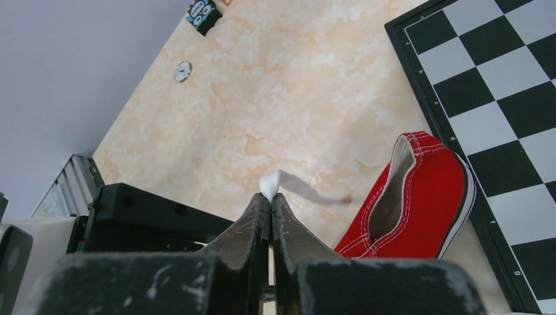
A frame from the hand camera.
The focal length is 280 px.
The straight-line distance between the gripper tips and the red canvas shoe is 0.104 metres.
